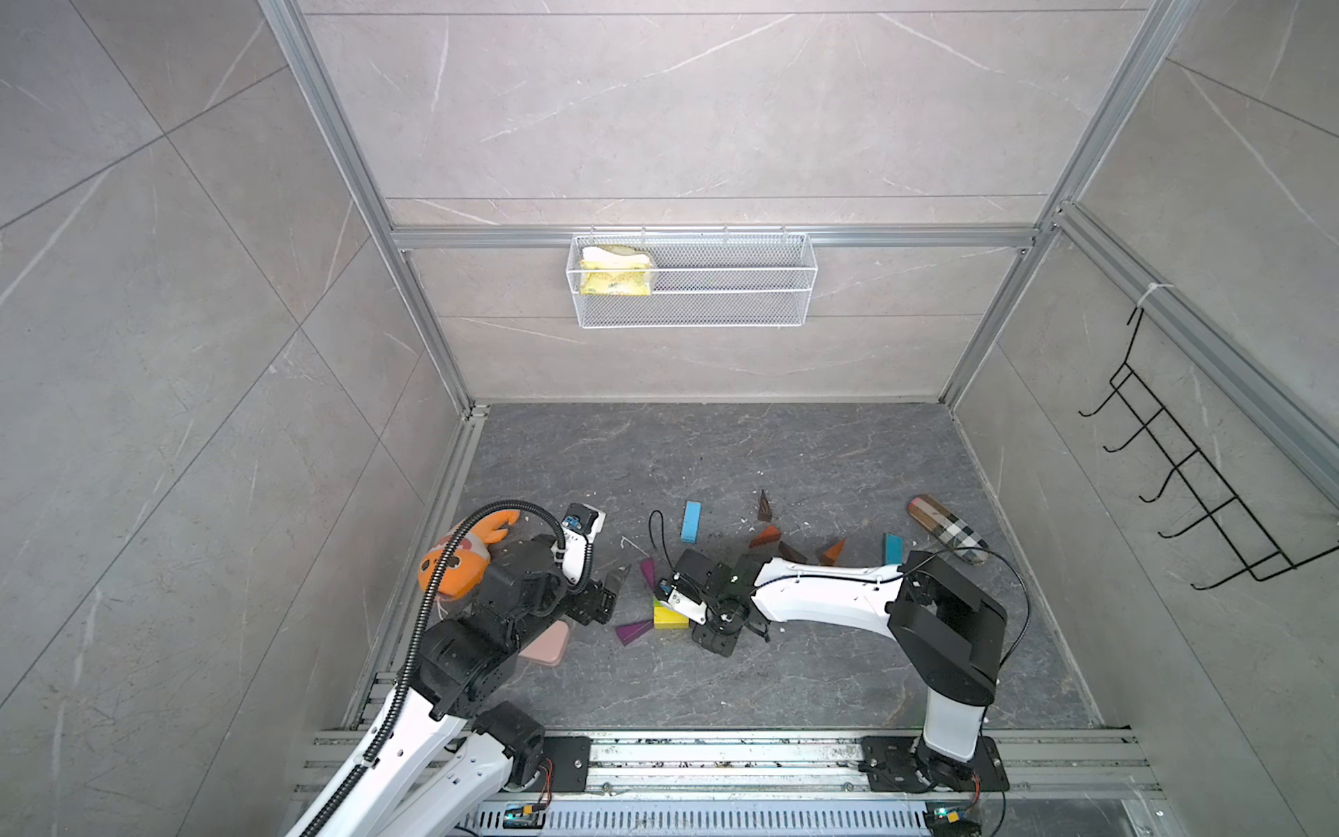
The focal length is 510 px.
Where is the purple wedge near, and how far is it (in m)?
(628, 632), 0.858 m
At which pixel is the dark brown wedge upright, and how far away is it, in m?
(765, 513), 1.004 m
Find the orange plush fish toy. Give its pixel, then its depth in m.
(472, 555), 0.884 m
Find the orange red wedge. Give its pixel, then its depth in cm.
(772, 534), 97.1 cm
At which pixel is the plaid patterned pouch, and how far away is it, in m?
(955, 535), 0.968 m
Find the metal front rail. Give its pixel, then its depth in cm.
(1040, 764), 76.2 cm
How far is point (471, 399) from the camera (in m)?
1.256
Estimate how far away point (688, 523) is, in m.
1.002
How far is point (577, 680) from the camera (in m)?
0.829
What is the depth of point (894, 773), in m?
0.737
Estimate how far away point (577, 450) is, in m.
1.143
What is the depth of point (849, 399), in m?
1.252
